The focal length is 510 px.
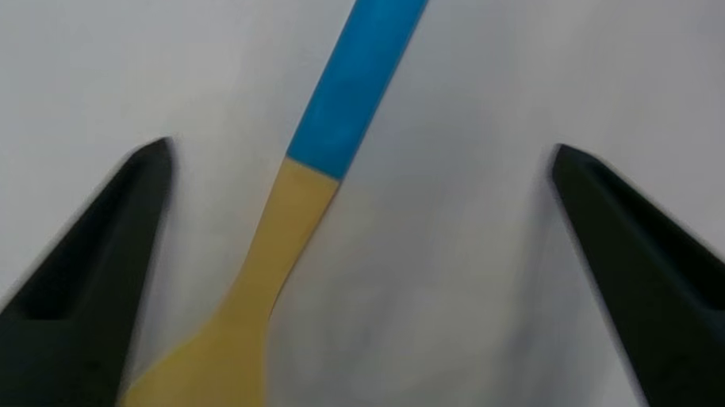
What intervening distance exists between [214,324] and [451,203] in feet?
0.221

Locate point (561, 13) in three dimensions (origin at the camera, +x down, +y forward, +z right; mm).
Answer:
(-50, 136, 52)

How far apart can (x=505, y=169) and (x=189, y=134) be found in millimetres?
82

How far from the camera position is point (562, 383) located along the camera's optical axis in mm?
142

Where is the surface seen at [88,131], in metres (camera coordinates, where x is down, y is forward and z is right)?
(-0.018, 0.124, -0.069)

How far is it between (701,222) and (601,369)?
1.90 inches

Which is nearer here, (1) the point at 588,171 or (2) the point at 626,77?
(1) the point at 588,171

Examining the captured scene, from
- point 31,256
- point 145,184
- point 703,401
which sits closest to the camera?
point 703,401

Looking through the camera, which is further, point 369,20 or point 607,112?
point 607,112

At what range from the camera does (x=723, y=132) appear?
143mm

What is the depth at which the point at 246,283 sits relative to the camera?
12.4 centimetres

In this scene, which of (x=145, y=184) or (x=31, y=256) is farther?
(x=31, y=256)

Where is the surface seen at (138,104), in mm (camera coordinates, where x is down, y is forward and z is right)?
(-25, 125, -57)

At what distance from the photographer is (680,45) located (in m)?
0.140

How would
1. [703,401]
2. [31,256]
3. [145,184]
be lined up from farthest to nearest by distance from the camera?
[31,256], [145,184], [703,401]

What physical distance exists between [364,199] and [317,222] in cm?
1.6

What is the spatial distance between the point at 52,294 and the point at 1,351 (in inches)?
0.50

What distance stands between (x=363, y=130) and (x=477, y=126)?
33mm

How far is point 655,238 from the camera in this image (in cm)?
9.6

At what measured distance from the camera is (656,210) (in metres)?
0.098

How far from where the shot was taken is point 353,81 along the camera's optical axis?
0.380ft

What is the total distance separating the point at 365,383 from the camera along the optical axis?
0.136m

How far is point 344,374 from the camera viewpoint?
135 millimetres
